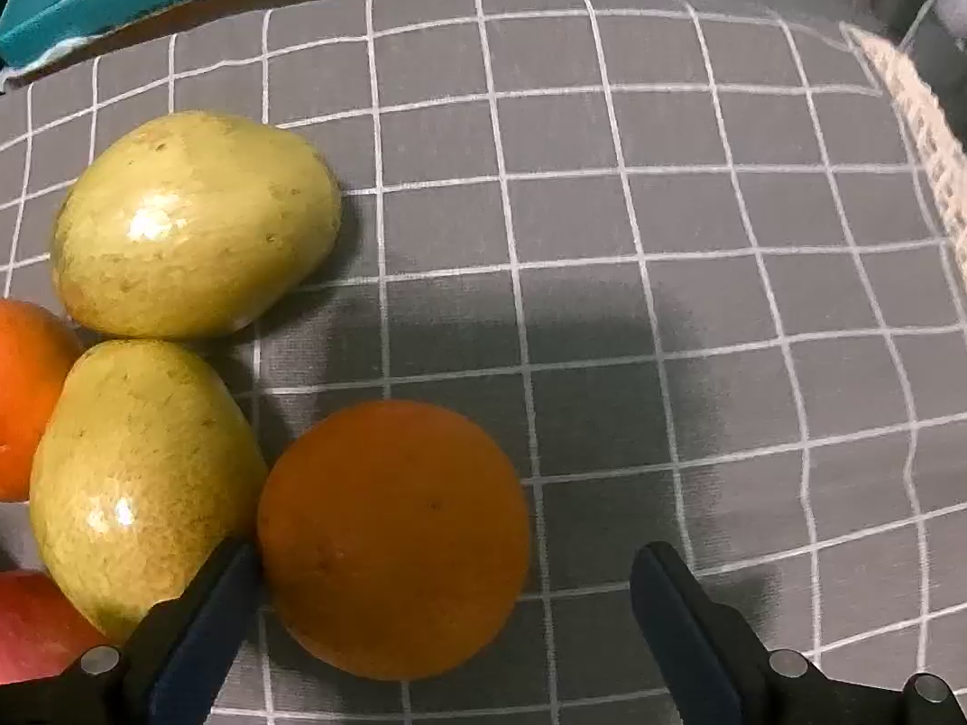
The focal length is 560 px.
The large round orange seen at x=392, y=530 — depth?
3.9 inches.
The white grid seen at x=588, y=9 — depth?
6.4 inches.
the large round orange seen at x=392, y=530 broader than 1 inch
Yes.
